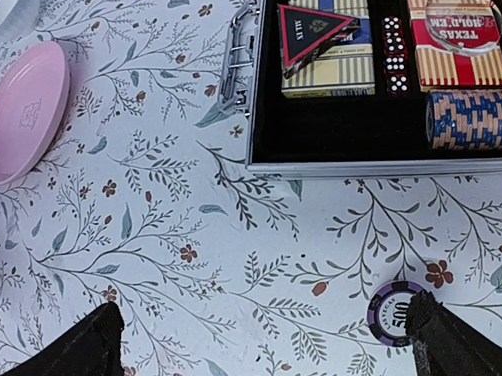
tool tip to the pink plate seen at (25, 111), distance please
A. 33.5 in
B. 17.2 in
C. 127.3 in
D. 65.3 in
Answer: B.
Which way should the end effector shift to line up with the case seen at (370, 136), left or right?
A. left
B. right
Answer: B.
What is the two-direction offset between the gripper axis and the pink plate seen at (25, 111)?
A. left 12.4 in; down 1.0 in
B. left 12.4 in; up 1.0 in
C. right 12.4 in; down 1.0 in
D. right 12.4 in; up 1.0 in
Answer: A.
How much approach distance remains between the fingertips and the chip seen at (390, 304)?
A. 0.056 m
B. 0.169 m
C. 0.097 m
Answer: A.
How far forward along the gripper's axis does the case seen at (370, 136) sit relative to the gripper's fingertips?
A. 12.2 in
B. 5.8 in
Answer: B.
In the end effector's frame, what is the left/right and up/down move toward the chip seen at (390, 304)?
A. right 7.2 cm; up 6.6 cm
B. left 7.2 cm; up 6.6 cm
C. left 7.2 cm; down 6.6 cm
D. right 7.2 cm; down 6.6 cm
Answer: D.
